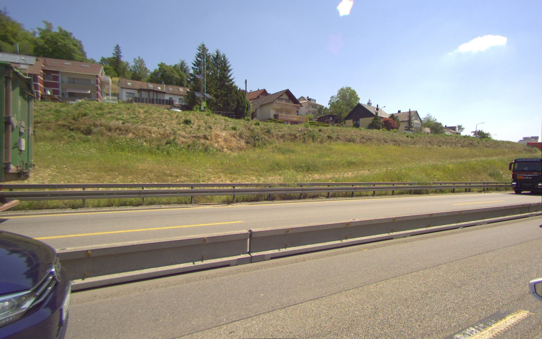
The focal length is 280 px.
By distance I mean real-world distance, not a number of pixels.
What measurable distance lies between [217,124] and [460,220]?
34.2 meters

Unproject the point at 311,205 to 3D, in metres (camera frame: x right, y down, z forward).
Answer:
(1.67, 1.42, 12.13)

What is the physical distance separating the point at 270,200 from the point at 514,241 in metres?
9.08

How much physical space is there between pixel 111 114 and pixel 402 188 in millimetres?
32273

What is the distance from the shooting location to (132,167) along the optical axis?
69.7 feet

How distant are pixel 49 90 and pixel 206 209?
220 inches

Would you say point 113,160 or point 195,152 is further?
point 195,152

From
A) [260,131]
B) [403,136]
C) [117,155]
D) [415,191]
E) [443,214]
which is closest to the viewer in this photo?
[443,214]

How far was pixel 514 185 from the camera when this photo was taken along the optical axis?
82.8 feet

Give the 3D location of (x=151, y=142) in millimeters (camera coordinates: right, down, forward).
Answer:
(-12887, -2935, 29395)

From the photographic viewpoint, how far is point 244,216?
8861 mm

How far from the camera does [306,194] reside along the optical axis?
15683mm

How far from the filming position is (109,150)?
2695cm

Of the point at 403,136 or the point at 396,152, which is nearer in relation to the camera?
the point at 396,152

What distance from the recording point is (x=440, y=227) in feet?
24.8

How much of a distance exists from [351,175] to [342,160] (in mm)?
9336

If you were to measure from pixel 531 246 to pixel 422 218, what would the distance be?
2097 millimetres

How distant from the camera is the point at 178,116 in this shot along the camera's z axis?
36.6m

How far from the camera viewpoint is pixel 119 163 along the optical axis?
71.2ft

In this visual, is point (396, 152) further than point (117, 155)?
Yes

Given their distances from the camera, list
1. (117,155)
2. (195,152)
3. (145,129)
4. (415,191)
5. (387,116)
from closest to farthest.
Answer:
(415,191) → (117,155) → (195,152) → (145,129) → (387,116)

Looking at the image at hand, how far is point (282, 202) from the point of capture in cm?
1281

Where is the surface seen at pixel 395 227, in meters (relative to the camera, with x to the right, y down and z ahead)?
(2.97, 1.30, 6.73)
